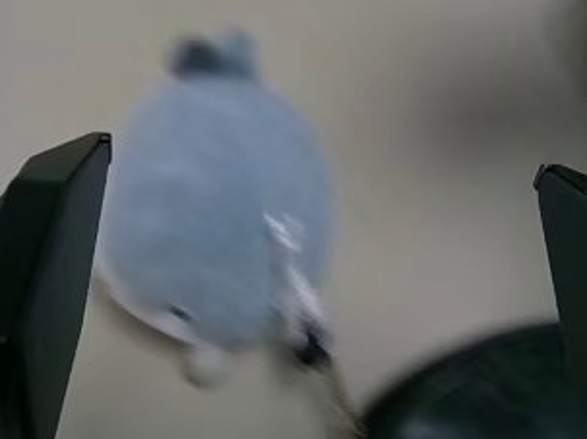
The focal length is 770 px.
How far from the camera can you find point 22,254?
89mm

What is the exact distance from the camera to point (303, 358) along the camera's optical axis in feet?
0.888

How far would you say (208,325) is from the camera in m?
0.274

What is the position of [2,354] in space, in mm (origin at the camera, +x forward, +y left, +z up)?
(79, 30, -14)

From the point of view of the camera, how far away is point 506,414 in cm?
25.2

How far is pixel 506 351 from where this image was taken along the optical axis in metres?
0.264

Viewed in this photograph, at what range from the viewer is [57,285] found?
96 mm

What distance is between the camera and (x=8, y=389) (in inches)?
3.24

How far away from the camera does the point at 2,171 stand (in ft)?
1.021
